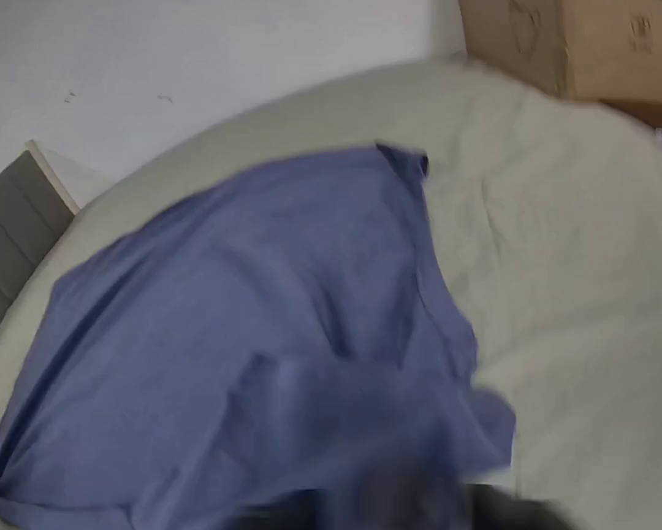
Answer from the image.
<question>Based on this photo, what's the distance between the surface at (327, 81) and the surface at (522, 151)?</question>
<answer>81.5 cm</answer>
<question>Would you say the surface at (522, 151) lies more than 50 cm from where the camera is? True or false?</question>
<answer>False.</answer>
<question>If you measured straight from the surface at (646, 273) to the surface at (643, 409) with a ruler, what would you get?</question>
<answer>~11.2 cm</answer>
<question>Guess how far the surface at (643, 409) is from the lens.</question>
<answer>I'd say 12.2 cm.</answer>
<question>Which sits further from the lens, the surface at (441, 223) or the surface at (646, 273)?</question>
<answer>The surface at (441, 223) is deeper.</answer>
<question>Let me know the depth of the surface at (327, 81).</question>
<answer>I'd say 99.3 cm.</answer>
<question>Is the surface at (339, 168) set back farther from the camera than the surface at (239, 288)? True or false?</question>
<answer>True.</answer>
